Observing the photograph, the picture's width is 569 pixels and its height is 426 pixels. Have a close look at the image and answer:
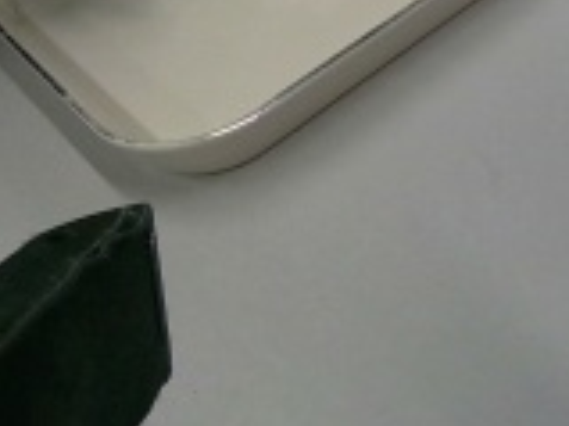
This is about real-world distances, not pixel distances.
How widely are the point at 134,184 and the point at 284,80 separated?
0.05 meters

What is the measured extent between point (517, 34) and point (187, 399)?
0.13 m

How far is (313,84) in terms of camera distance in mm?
200

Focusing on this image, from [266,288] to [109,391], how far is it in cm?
10.3

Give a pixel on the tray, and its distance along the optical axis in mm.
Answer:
(302,112), 208 mm

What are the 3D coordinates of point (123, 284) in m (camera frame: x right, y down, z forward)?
(-0.016, 0.007, 0.085)

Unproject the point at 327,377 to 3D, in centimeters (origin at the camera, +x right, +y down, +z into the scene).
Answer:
(1.0, 3.4, 16.6)

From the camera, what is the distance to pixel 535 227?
0.17m

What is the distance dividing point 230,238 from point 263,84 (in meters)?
0.05

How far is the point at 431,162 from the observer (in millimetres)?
195

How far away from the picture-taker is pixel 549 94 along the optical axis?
19.8cm

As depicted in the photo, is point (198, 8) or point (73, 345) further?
point (198, 8)

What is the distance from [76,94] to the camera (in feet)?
0.81

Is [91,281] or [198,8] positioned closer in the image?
[91,281]

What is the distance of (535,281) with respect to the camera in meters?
0.17

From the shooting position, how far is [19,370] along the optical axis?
0.07 m

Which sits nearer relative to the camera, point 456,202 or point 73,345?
point 73,345

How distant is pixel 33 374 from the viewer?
0.238ft
